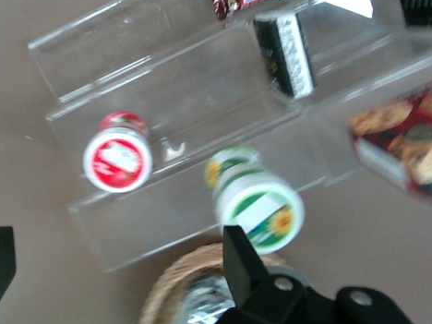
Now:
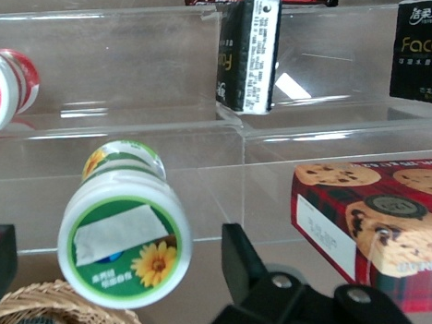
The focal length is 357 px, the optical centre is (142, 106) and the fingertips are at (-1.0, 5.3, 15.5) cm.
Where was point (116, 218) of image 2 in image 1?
[251, 206]
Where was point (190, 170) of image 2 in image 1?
[277, 148]
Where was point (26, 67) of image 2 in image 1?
[136, 121]
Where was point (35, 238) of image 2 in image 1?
[191, 228]
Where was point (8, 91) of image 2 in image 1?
[146, 149]
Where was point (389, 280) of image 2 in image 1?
[428, 184]
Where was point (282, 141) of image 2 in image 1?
[333, 106]
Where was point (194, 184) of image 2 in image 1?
[282, 156]
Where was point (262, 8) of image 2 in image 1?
[285, 23]
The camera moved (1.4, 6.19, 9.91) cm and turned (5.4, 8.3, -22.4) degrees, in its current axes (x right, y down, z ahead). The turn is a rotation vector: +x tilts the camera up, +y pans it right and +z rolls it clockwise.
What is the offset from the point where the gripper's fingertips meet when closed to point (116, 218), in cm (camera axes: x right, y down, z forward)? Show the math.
Same point in image 1: (251, 206)
Lens distortion: small
Without the rotation = (251, 206) rotated by (-5.4, -8.3, 22.4) degrees = (148, 264)
Parallax in y = 264 - 218 = 46 px
Pixels from centre = 264 - 106 = 158 px
Depth = (focal length * move down - pixels from centre * move ahead) / parallax = (357 * 6.19 - 158 * 9.91) / 46 = (2209.83 - 1565.78) / 46 = 644.05 / 46 = 14.0 cm
Right of the camera = (x - centre x) * depth / focal length = (116 - 142) * 14.0 / 357 = -1.0 cm
Down from the camera = (y - centre y) * depth / focal length = (218 - 106) * 14.0 / 357 = 4.4 cm
Offset = (right, down, depth) - fingertips = (-1.0, 4.4, 14.0) - (-1.0, 5.3, 15.5) = (0.0, -0.9, -1.5) cm
Is that point where the fingertips would close? maybe
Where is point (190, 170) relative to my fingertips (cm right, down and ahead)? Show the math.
Same point in image 1: (277, 148)
Lens distortion: small
Without the rotation = (277, 148) rotated by (-5.4, -8.3, 22.4) degrees = (192, 217)
Parallax in y = 217 - 170 = 47 px
Pixels from centre = 217 - 106 = 111 px
Depth = (focal length * move down - pixels from centre * move ahead) / parallax = (357 * 6.19 - 111 * 9.91) / 47 = (2209.83 - 1100.01) / 47 = 1109.82 / 47 = 23.6 cm
Right of the camera = (x - centre x) * depth / focal length = (190 - 142) * 23.6 / 357 = 3.2 cm
Down from the camera = (y - centre y) * depth / focal length = (170 - 106) * 23.6 / 357 = 4.2 cm
Offset = (right, down, depth) - fingertips = (3.2, 4.2, 23.6) - (-1.0, 5.3, 15.5) = (4.2, -1.1, 8.1) cm
Is that point where the fingertips would close? no
